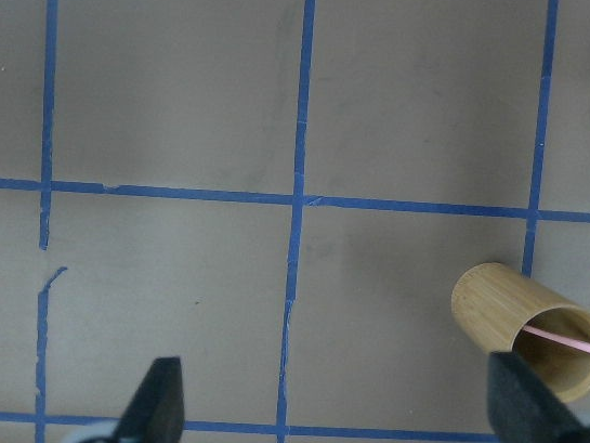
How deep is the bamboo cup near (495, 301) relative to the fingertips, in the gripper's pointing direction?
Answer: 26.7 centimetres in the pointing direction.
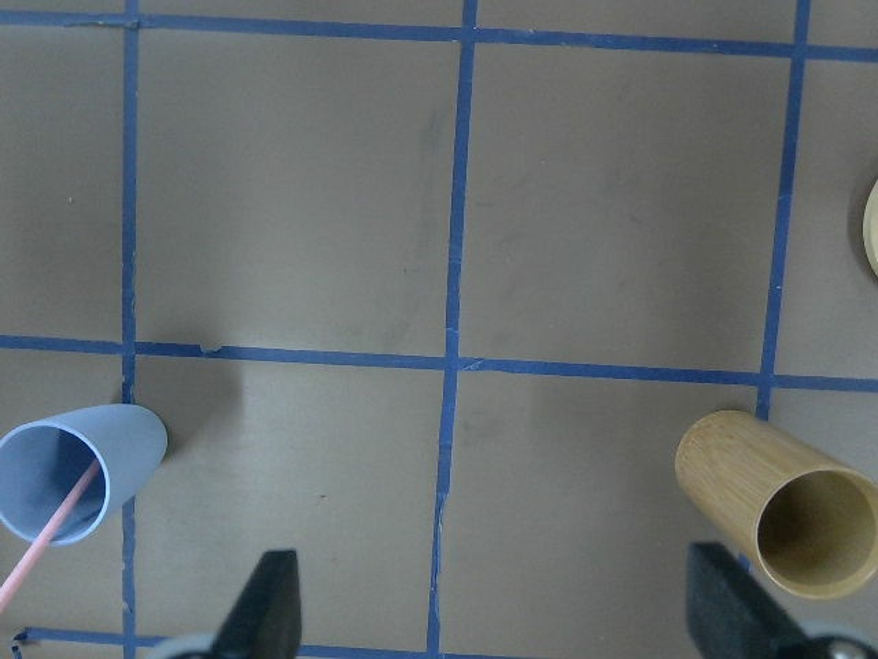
How deep is the bamboo cup relative to the fingertips, in the gripper's pointing direction?
Answer: 26.7 centimetres in the pointing direction.
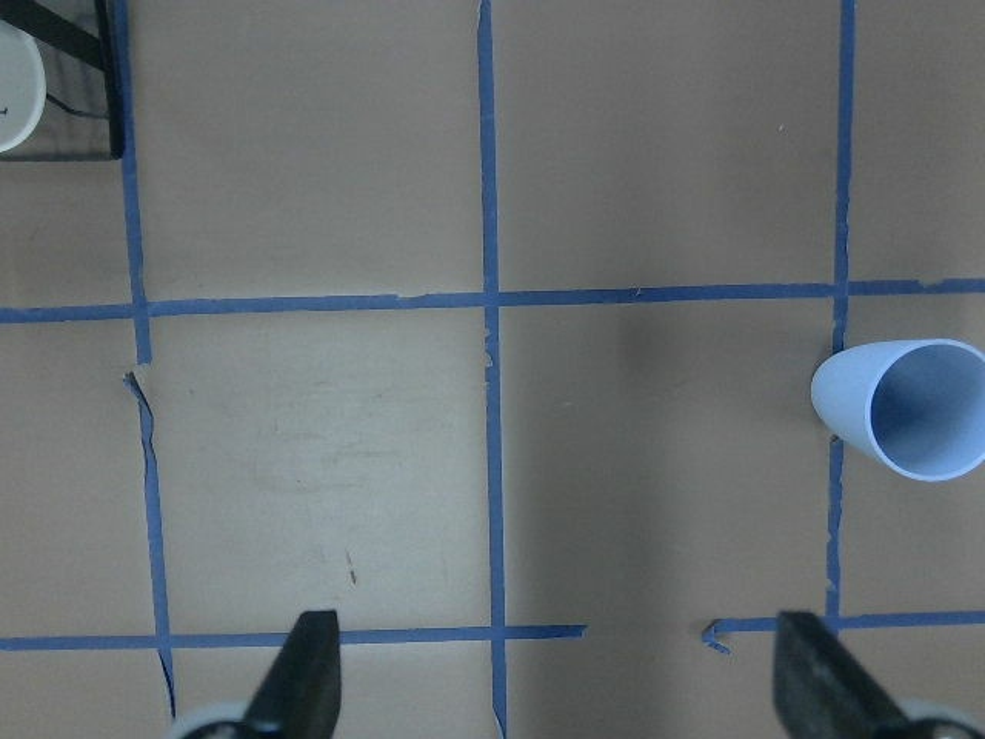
How deep is the cup near (904, 401) relative to the fingertips, in the gripper's pointing direction?
Answer: 32.1 centimetres in the pointing direction.
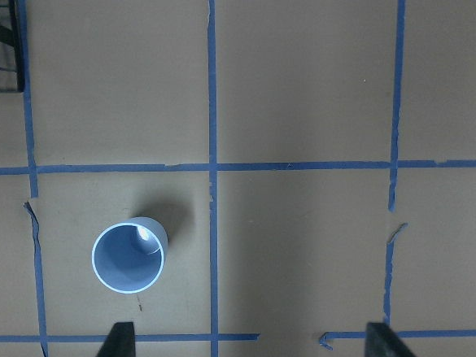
How deep is the cup near (129, 250) relative to the fingertips, in the gripper's pointing direction?
Answer: 34.7 centimetres in the pointing direction.
